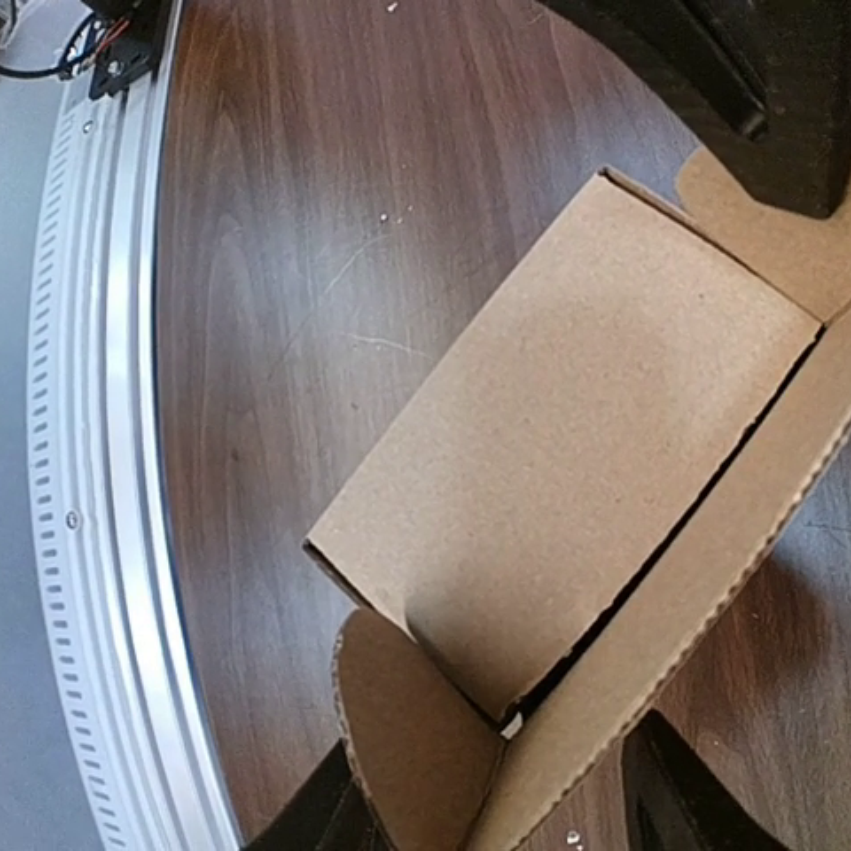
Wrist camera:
Q1. Which side edge of the image, right or left, would the rail at (101, 444) reach first if pushed sideways along the shortest route out?
A1. Left

Q2. Pushed sideways the long way to the frame's border, which border does the rail at (101, 444) hit, right or left?
A2. Right

